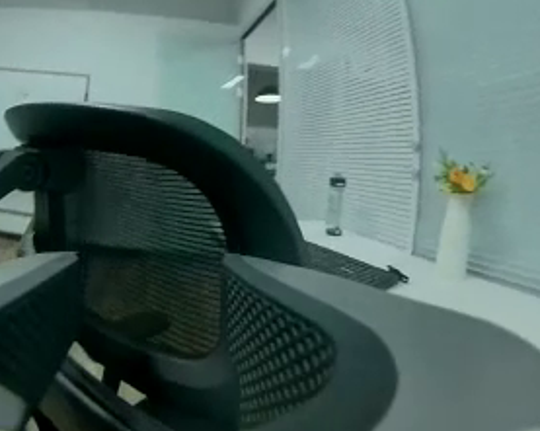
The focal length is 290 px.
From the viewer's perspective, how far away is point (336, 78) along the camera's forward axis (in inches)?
57.98

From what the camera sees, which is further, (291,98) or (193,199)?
(291,98)

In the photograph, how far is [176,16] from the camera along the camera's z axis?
2.39 m

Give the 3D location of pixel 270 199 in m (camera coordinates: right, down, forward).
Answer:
(0.000, -0.008, 0.160)

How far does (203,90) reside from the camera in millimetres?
2640

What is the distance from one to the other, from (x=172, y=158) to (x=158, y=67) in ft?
9.26

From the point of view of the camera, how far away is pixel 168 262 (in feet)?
0.61

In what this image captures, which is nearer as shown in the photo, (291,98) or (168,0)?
(291,98)

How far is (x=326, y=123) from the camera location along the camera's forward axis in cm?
159.3

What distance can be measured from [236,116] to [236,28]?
936 mm

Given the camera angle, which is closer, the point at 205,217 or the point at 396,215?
the point at 205,217

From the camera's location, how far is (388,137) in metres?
1.22

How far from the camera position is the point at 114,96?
2319 millimetres

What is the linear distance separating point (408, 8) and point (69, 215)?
1.31 m

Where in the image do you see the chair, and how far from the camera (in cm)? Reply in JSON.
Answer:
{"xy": [127, 194], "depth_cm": 17.5}

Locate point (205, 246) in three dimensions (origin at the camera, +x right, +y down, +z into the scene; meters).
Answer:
(-0.037, 0.019, 0.178)

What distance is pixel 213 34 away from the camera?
2.57m

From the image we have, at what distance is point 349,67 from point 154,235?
4.767 feet
